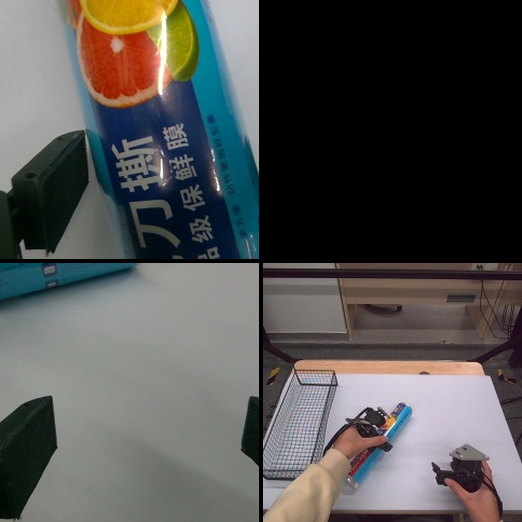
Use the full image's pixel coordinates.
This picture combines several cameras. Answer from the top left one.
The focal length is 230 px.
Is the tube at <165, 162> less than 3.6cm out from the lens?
no
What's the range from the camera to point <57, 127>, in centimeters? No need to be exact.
~12cm
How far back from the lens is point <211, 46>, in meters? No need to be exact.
~0.07m
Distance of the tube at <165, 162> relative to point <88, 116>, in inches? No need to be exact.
~1in
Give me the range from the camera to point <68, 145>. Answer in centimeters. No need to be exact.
~8cm
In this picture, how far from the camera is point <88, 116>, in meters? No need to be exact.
~0.08m
